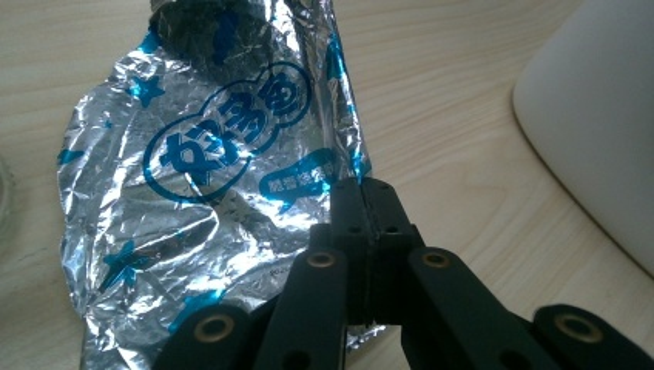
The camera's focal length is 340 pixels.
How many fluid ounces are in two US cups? Two US cups equal 16 US fluid ounces.
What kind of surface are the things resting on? A light wood-grain tabletop
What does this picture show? A black gripper is at a crumpled silver foil wrapper with blue stars and blue Chinese lettering, with part of a smooth pale object off to the right.
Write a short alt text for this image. A robot gripper reaches toward a shiny, printed wrapper on a table.
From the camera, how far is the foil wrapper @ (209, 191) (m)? 0.10
